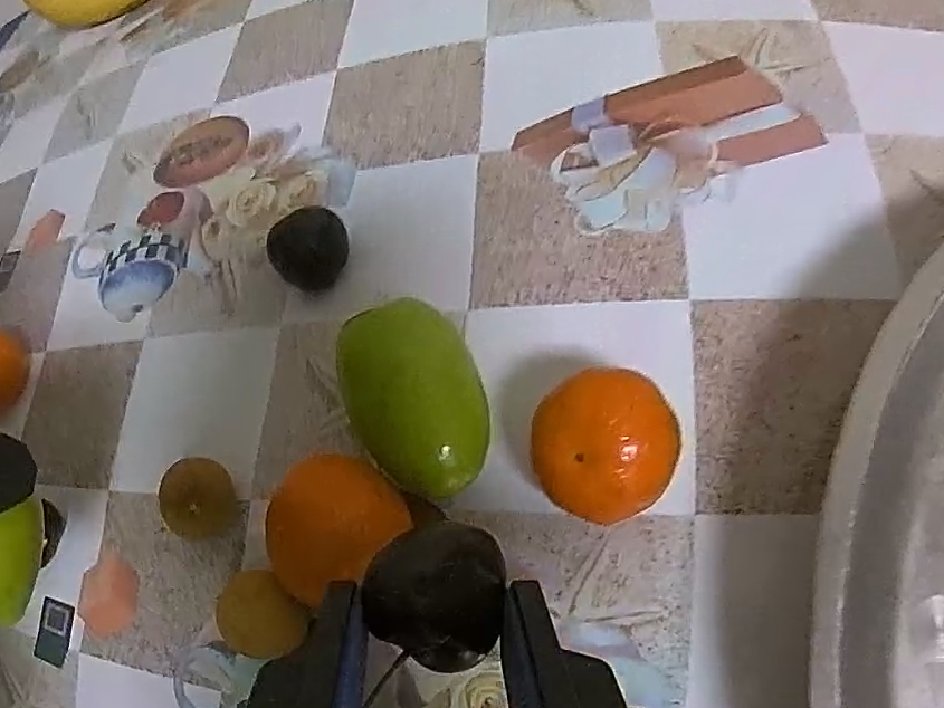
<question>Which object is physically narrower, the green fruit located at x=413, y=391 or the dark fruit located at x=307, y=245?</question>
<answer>the dark fruit</answer>
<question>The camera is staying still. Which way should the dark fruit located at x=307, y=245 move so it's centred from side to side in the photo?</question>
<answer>right</answer>
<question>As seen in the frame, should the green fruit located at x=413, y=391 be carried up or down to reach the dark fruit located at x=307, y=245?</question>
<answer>up</answer>
